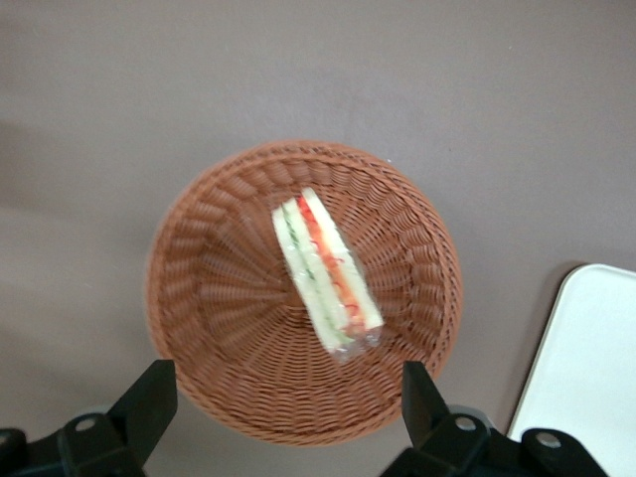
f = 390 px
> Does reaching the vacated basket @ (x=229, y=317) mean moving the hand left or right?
Left.
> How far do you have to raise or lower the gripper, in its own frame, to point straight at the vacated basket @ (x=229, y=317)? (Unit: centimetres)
Down 6.2 centimetres.
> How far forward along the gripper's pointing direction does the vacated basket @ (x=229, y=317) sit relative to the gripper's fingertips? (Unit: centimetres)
22.7 centimetres.
